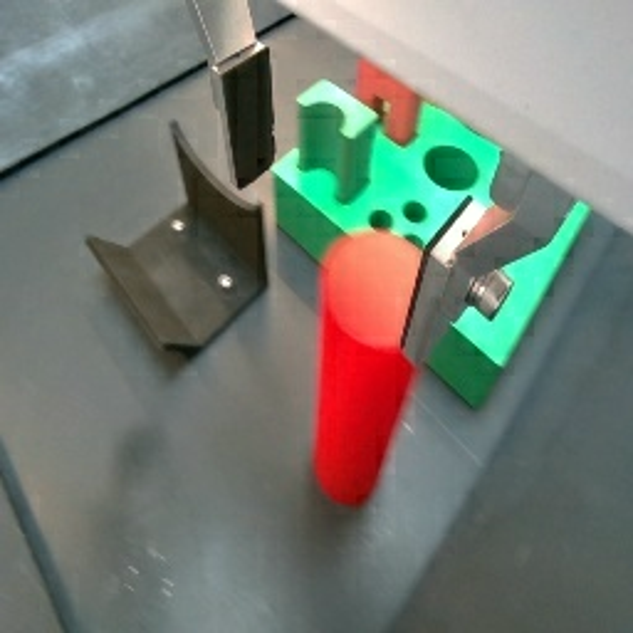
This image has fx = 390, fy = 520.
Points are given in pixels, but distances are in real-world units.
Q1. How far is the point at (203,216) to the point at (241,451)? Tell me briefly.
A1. ~184 millimetres

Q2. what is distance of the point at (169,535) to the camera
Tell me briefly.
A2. About 258 millimetres.

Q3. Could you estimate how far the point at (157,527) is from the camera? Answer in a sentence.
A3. It's about 260 millimetres away.

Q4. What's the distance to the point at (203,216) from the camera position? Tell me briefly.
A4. 379 millimetres from the camera.

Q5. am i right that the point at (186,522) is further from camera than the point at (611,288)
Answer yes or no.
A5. No

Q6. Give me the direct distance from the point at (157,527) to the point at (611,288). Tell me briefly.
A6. About 389 millimetres, straight-line.

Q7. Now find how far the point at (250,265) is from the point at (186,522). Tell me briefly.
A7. Just about 169 millimetres.

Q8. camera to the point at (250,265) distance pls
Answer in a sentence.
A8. I'd estimate 351 millimetres.

